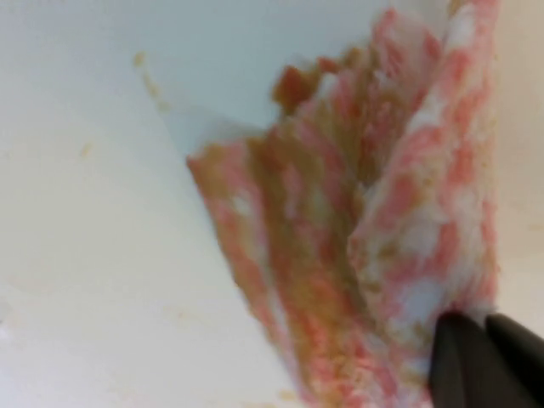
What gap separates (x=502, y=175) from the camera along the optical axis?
183 millimetres

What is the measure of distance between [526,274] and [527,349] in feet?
0.32

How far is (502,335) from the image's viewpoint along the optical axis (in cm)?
10.2

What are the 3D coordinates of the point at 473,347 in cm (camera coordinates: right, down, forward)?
(3.9, 2.6, 9.6)

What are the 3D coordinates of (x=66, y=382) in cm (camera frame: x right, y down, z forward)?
(-7.9, 6.9, 20.6)

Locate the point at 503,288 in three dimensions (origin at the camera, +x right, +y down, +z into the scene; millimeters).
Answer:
(85, 28, 185)

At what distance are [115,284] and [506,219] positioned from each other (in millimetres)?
146

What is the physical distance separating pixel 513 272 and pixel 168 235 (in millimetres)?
125

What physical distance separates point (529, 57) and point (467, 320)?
0.384ft

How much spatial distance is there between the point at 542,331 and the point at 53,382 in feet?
0.61

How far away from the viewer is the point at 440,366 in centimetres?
10.9

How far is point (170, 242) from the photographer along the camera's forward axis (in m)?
0.20

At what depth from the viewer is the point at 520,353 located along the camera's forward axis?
95 millimetres

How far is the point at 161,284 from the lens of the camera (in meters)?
0.20

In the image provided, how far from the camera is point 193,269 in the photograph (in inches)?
7.62

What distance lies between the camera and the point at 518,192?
182 mm

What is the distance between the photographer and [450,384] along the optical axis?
0.332 ft
